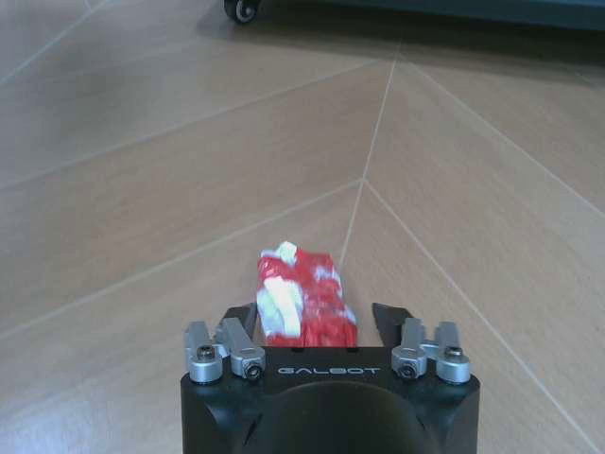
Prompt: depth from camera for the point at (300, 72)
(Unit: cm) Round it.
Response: It's roughly 38 centimeters from the lens.

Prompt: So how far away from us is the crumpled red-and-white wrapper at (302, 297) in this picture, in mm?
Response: Roughly 204 millimeters.

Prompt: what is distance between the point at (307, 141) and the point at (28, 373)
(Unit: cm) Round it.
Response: The distance is about 25 centimeters.

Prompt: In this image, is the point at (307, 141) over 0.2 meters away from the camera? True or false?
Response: true

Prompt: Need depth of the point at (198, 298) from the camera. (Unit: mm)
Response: 237 millimeters, roughly.

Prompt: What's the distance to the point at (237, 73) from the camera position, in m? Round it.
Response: Around 0.38 meters.

